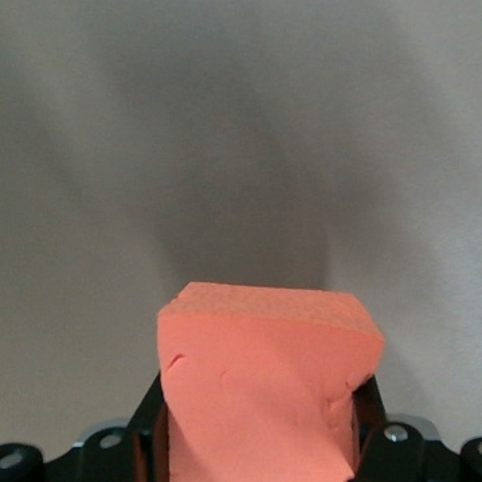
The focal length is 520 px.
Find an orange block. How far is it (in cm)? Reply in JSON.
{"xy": [263, 364], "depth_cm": 13.3}
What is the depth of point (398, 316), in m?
0.22
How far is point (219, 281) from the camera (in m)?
0.23
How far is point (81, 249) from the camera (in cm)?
24.2
